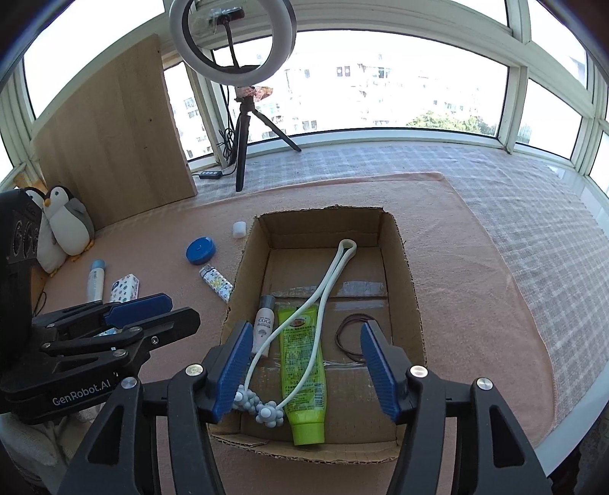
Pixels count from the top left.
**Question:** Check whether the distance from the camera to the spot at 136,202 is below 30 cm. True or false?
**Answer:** false

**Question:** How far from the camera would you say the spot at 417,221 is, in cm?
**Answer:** It's roughly 34.1 cm from the lens.

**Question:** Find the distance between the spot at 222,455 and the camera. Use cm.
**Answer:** About 17.4 cm.

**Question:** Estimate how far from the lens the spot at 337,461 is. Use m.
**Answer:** 0.121 m.

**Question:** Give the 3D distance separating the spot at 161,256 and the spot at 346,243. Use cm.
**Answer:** It comes to 32.4 cm.

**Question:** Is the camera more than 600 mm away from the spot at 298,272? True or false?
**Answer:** false

